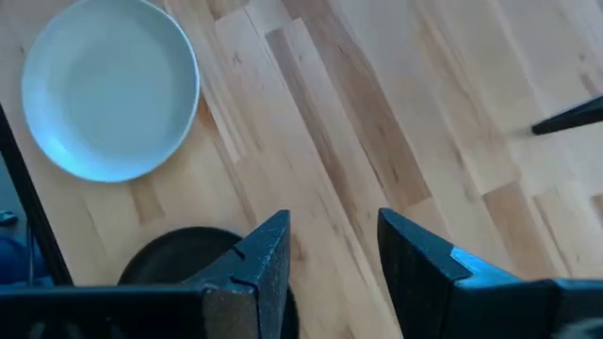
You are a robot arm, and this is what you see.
Sweeping your eyes across from the left edge, would the black plate at pixel column 179, row 254 be seen after or before the midpoint?
a) after
b) before
=> b)
Pushed sideways the long way to the frame's border, which border does the black plate at pixel column 179, row 254 hit, right or left?
a) left
b) right
=> b)
